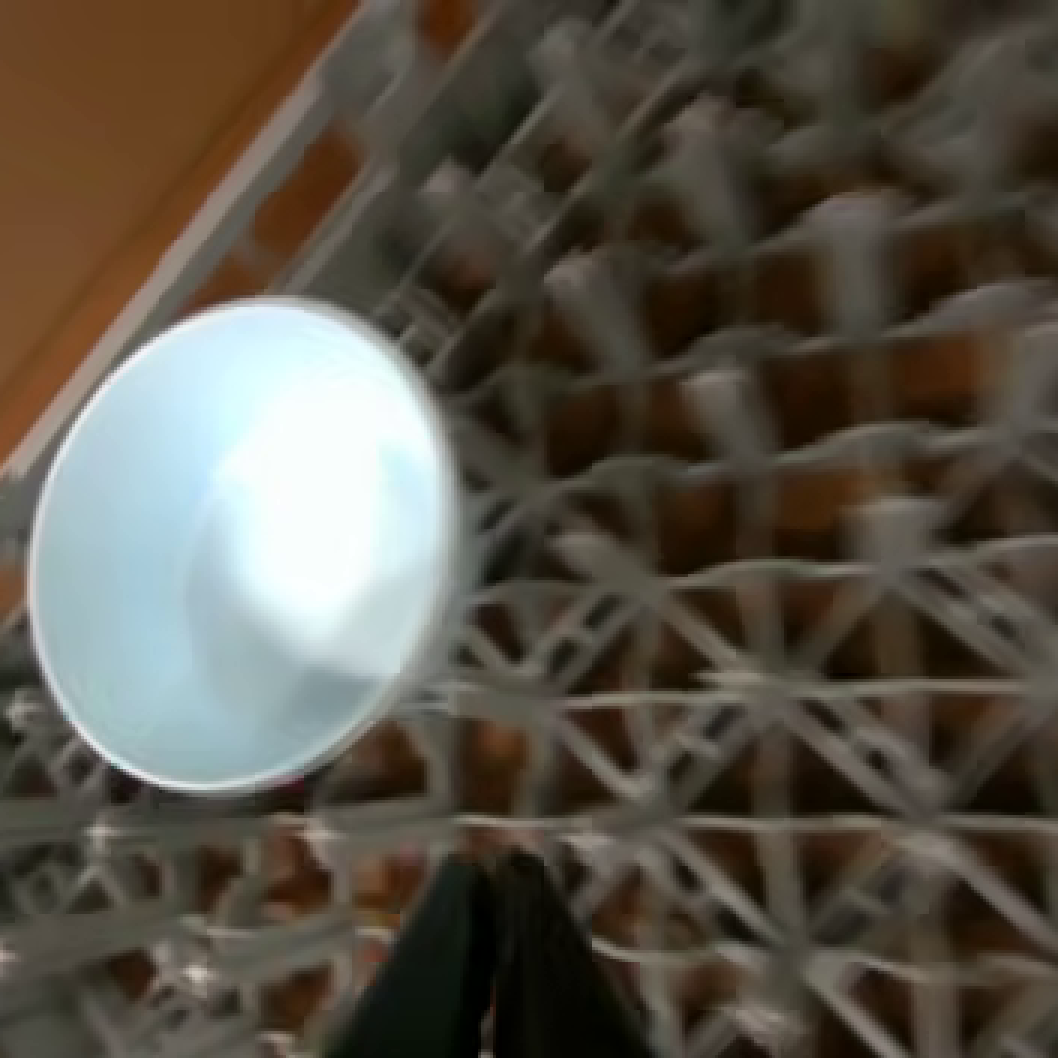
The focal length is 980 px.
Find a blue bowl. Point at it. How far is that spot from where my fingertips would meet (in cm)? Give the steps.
Where the fingertips would meet: at (484, 896), depth ≈ 9.5 cm
Blue bowl: at (241, 542), depth ≈ 27.9 cm
Ahead = object depth - fingertip depth = 27.9 - 9.5 = 18.4 cm
Right of the fingertips ≈ -7.0 cm
Down from the fingertips ≈ -3.3 cm
Total distance = sqrt(ahead^2 + right^2 + down^2) = sqrt(18.4^2 + (-7.0)^2 + (-3.3)^2) = 20.0 cm
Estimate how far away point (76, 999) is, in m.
0.36
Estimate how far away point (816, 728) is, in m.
0.29
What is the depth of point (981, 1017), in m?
0.26
